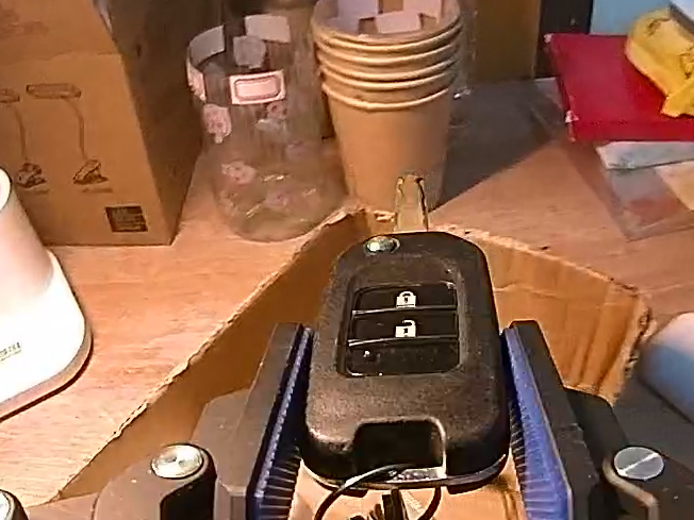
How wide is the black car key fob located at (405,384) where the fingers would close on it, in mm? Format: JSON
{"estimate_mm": 31}
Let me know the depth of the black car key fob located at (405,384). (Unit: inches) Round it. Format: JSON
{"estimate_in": 4}
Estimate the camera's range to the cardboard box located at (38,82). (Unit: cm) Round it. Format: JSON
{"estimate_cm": 28}
